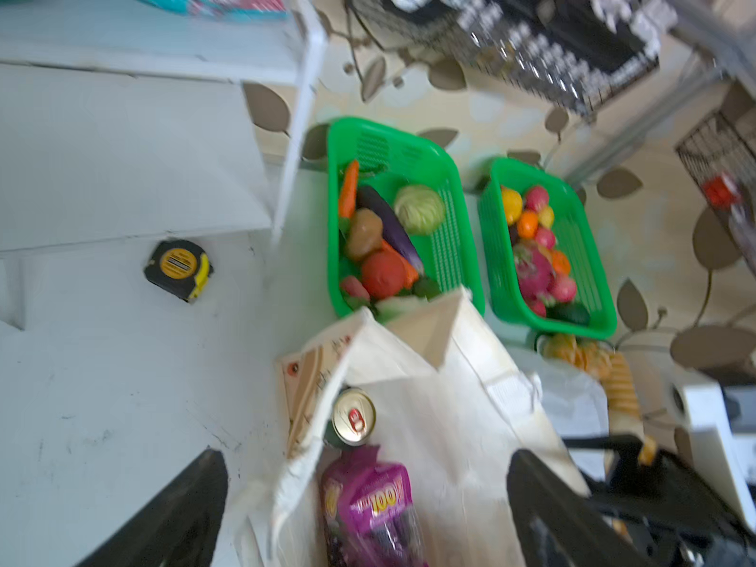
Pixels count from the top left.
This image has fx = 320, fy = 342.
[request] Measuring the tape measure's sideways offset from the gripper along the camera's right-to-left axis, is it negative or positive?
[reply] Positive
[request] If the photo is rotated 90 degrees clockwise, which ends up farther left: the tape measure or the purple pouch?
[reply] The purple pouch
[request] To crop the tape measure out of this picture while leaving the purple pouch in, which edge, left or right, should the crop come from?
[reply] Left
